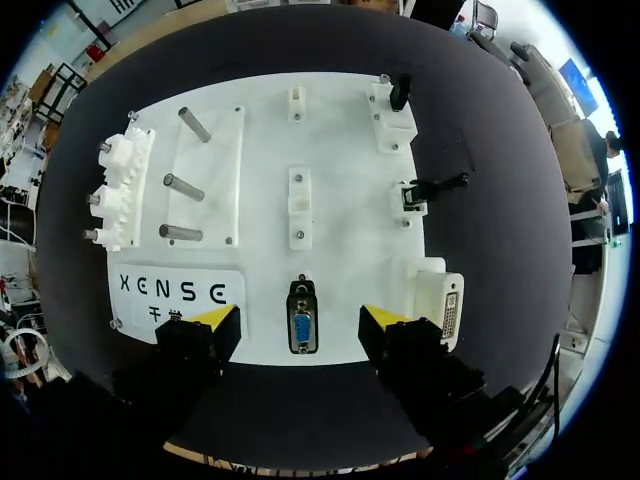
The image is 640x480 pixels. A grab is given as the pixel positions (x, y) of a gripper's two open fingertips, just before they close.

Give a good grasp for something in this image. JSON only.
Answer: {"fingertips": [[273, 314], [333, 309]]}

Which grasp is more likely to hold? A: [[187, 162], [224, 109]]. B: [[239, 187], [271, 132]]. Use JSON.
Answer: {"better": "A", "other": "slips"}

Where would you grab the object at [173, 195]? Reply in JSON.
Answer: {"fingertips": [[157, 145], [253, 132]]}

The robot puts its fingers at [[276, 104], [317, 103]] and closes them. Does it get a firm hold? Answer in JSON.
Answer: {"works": true}

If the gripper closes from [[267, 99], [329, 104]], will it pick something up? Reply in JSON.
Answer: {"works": true}

